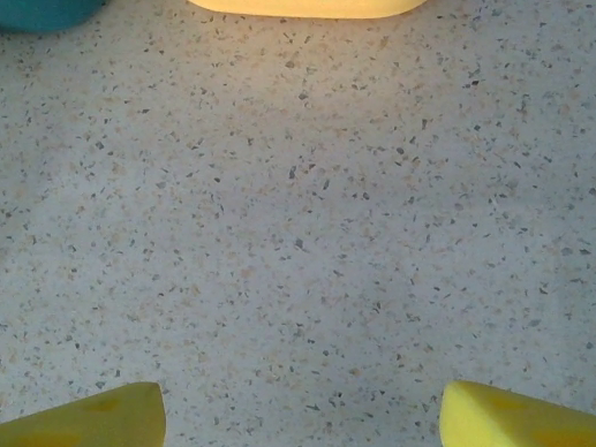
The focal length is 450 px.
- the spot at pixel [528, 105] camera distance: 190 millimetres.
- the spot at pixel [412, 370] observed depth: 179 millimetres.
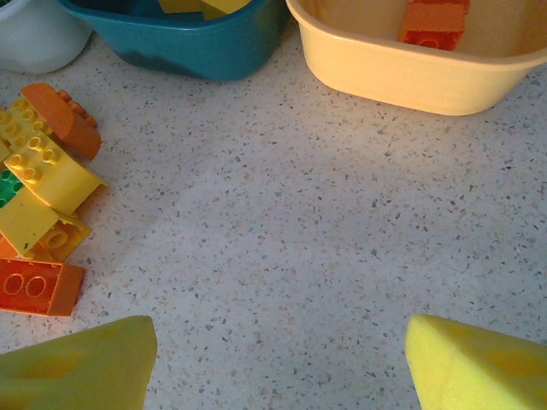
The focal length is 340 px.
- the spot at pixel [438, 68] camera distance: 175 millimetres.
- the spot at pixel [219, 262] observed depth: 216 millimetres.
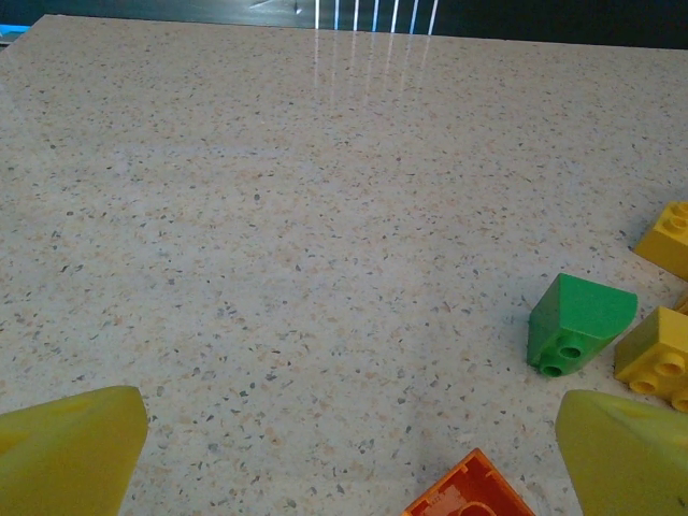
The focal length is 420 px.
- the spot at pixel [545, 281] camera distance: 212 millimetres.
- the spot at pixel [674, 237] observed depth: 213 millimetres.
